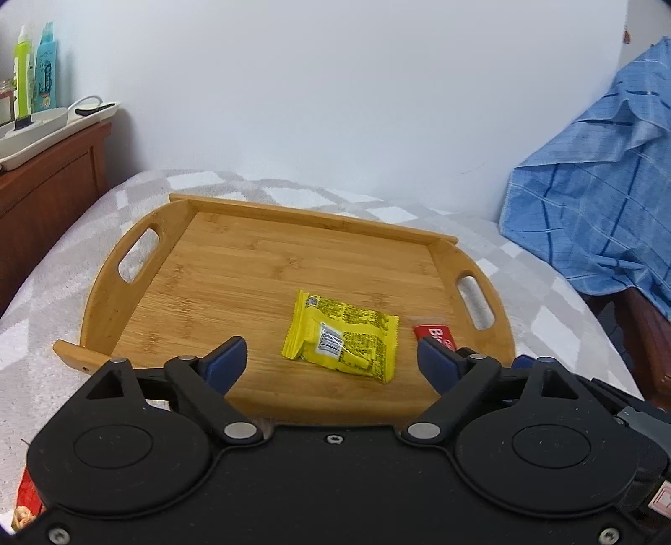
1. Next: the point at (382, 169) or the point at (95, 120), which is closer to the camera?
point at (95, 120)
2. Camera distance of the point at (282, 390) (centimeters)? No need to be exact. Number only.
20
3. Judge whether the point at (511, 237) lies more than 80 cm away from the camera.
No
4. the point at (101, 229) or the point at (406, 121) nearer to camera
point at (101, 229)
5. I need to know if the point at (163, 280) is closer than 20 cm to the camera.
No
